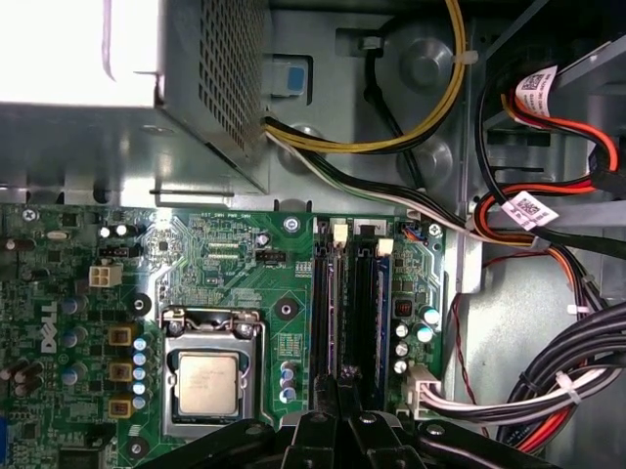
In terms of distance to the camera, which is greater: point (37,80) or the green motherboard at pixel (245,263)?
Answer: the green motherboard at pixel (245,263)
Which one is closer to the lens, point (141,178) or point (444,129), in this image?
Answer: point (141,178)
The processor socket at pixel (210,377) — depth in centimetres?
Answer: 19.3 centimeters
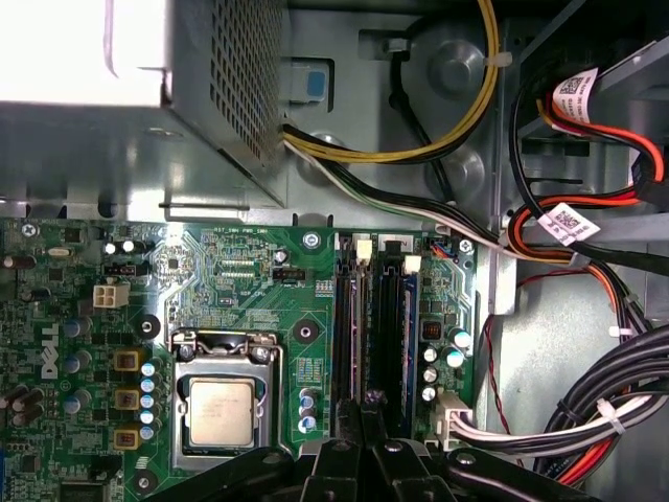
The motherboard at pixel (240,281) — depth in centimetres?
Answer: 19.6 centimeters
